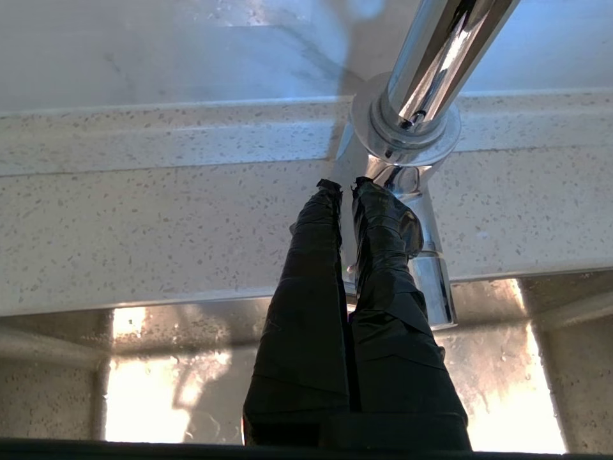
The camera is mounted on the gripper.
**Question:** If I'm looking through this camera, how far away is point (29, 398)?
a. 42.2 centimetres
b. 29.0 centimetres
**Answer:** b

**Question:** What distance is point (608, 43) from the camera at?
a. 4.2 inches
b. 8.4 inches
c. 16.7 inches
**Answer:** b

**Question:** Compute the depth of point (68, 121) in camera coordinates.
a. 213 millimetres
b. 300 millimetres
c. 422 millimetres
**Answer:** a

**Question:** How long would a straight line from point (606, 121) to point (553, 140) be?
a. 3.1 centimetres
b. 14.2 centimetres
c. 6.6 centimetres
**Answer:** a

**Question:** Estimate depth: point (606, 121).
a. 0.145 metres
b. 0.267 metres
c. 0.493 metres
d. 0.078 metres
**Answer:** b

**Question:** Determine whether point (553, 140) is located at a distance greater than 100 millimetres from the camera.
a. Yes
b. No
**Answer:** a

